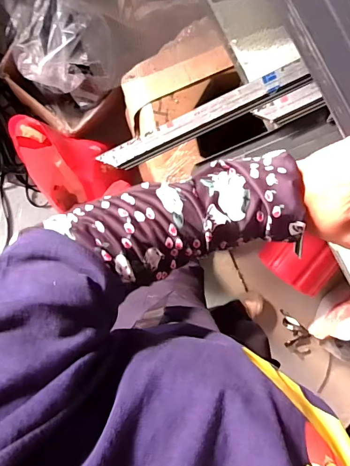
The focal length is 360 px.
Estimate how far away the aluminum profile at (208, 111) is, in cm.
55.0
